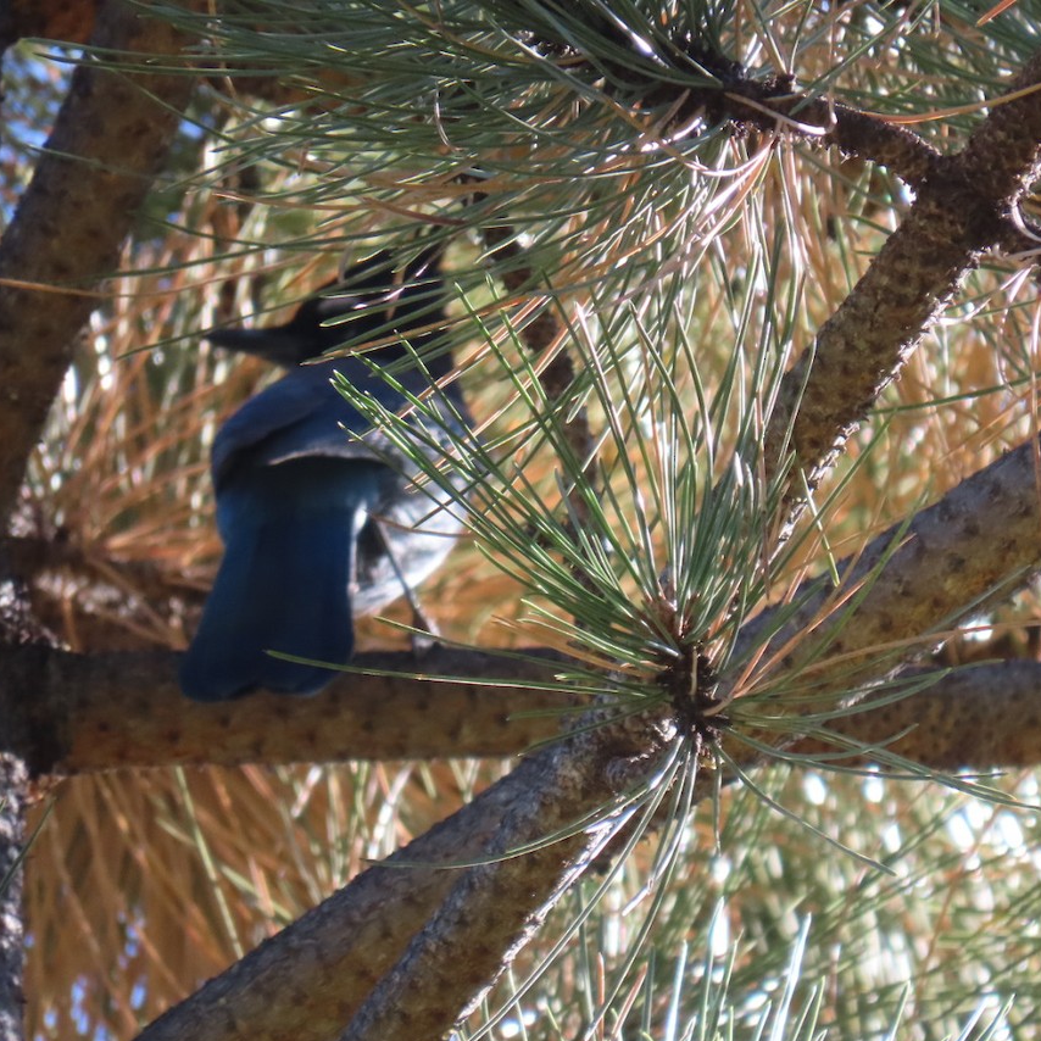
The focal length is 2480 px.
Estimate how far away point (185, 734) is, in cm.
107.0
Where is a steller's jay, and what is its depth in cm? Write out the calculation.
Pixel: (321, 489)
Opposite edges: (251, 690), (391, 261)
Apparent span = sqrt((391 - 251)^2 + (690 - 261)^2) = 451 px
True span: about 23.0 cm
Depth = focal length * true span / apparent span = 2480 * 23.0 / 451 = 126.5 cm
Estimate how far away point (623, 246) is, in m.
0.83
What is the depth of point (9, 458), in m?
1.04
